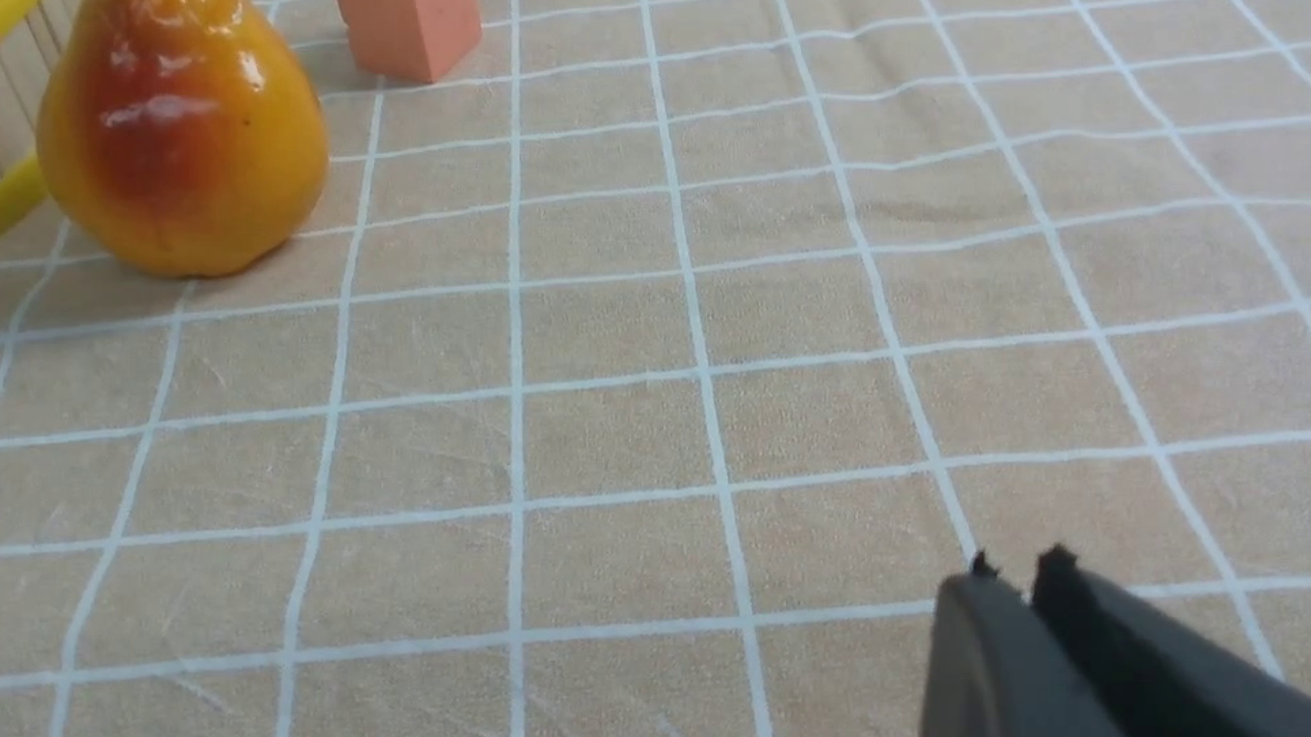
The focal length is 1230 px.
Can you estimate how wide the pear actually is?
about 82 mm
